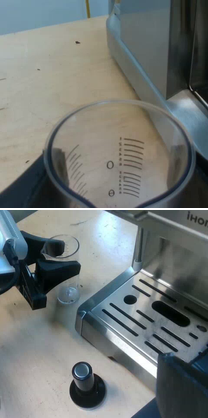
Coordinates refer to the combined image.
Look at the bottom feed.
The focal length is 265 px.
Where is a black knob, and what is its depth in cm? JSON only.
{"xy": [84, 381], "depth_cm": 31.8}
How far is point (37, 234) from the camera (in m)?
0.618
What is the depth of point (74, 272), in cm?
39.3
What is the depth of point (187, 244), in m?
0.184
